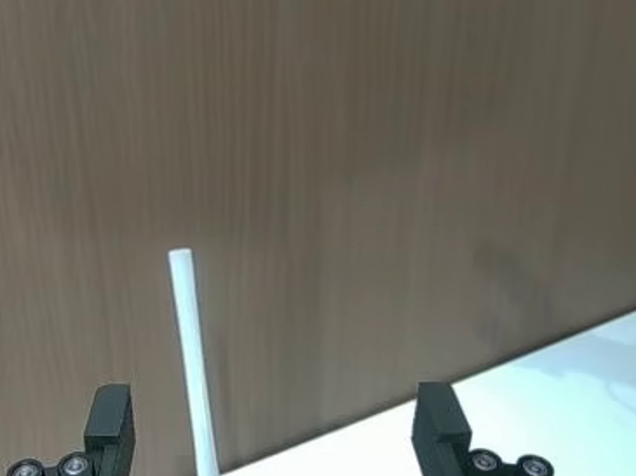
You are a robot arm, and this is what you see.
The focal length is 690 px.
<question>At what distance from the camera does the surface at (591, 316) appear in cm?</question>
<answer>66.4 centimeters</answer>
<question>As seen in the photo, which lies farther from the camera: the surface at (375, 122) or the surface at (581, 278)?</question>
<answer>the surface at (581, 278)</answer>
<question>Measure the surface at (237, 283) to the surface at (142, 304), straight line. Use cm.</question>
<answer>6.2 centimeters</answer>
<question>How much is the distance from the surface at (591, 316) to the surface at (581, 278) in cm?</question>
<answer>5.3 centimeters</answer>
